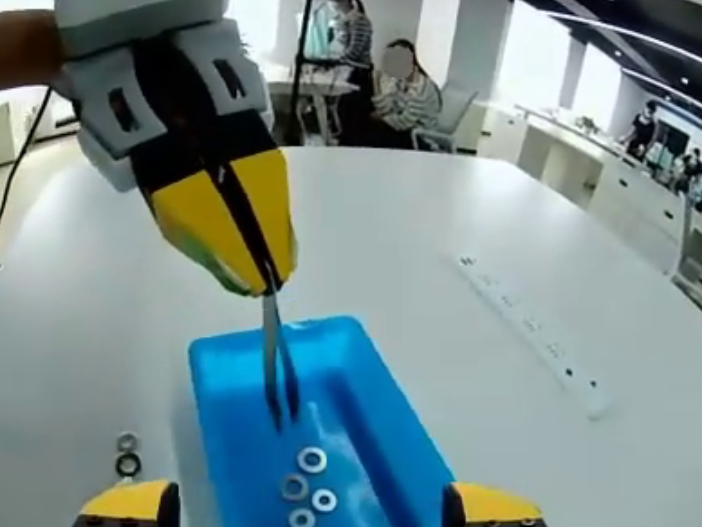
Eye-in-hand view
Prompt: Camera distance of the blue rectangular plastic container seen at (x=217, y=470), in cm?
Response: 16.6 cm

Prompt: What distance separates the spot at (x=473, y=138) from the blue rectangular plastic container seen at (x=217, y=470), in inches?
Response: 162.1 in

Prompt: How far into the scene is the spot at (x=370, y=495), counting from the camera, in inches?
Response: 8.2 in

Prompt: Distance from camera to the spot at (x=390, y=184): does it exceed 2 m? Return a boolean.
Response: false

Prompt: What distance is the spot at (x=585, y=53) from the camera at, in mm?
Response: 4209 mm

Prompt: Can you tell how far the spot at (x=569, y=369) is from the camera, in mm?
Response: 346 mm

